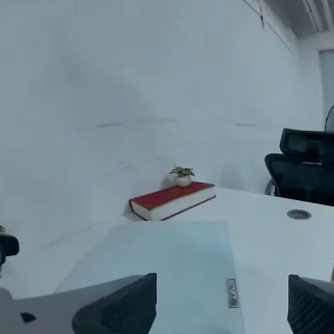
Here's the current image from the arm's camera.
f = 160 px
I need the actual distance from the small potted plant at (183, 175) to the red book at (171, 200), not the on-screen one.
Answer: About 155 mm
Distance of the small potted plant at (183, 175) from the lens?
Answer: About 600 mm
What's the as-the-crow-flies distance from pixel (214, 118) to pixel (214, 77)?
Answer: About 226 mm
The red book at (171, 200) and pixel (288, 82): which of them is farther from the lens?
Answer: Pixel (288, 82)
